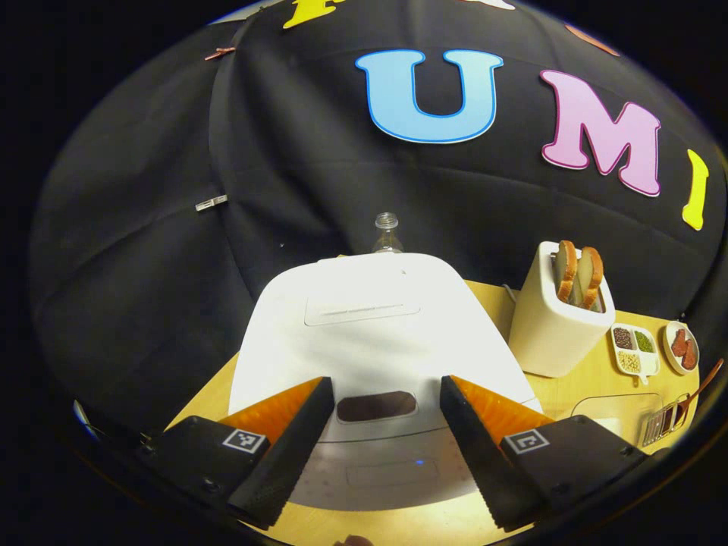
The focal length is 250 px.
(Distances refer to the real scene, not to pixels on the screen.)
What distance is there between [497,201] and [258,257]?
0.729 meters

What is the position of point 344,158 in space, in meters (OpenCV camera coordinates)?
(-0.051, -0.308, 0.515)

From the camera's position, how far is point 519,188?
0.402m

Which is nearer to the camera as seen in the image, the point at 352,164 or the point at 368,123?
the point at 368,123

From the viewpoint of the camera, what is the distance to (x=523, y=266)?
486mm

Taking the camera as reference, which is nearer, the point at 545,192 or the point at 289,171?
the point at 545,192

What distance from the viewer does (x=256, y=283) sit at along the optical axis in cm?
81.2

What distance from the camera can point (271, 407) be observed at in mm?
106

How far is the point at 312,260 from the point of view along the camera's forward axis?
758mm

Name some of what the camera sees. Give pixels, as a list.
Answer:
- button panel [376, 406]

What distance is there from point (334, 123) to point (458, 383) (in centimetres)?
60.8

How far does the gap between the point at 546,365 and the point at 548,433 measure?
295 mm

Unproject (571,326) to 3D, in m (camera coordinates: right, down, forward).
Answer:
(0.248, 0.072, 0.205)

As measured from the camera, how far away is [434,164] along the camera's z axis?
17.85 inches

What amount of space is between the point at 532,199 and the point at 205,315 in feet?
3.342

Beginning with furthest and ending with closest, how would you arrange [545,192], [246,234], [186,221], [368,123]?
[246,234] > [186,221] > [368,123] > [545,192]

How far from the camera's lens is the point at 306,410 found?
4.21 inches

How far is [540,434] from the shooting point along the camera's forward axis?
54 mm
